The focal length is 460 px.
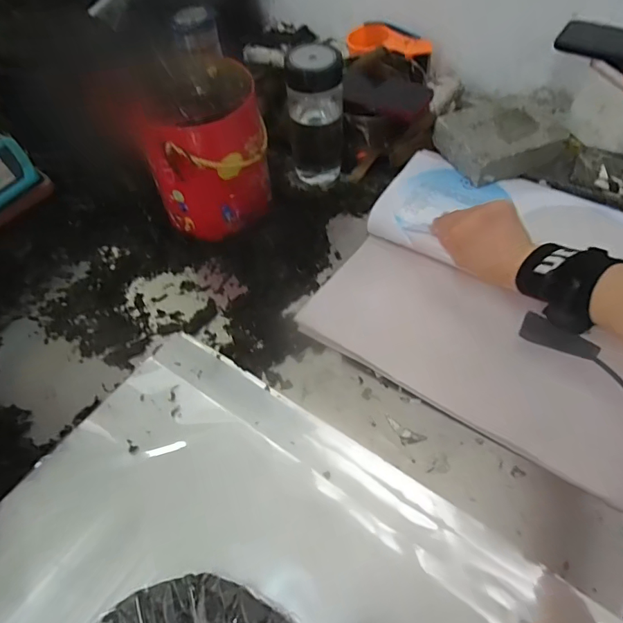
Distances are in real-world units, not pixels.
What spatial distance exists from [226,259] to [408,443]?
342 millimetres

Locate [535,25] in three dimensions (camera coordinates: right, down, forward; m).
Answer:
(0.352, -0.450, 0.724)

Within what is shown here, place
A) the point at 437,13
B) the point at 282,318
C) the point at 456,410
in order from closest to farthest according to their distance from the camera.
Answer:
1. the point at 456,410
2. the point at 282,318
3. the point at 437,13

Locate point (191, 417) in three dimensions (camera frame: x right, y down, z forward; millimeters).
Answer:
(-125, 110, 481)

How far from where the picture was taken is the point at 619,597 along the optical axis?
1.288ft

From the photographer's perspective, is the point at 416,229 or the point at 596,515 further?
the point at 416,229

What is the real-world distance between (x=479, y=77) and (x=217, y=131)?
530 mm

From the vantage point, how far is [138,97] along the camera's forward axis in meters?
0.529

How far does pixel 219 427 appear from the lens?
0.475m

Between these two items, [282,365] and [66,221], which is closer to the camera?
[282,365]

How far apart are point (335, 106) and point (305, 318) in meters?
0.310

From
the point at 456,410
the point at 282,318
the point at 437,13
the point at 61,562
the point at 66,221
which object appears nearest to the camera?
the point at 61,562

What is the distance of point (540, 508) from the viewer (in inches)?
17.30

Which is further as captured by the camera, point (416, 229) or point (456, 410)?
point (416, 229)

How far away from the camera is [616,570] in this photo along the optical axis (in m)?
0.407

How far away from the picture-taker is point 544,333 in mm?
474

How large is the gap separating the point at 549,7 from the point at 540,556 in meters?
0.756

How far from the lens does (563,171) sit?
2.119 feet

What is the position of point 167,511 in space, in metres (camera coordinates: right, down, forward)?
(-0.138, 0.191, 0.441)

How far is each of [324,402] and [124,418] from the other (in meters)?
0.213

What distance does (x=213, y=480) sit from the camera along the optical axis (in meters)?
0.452

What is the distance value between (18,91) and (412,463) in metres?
0.730

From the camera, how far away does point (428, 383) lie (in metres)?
0.527
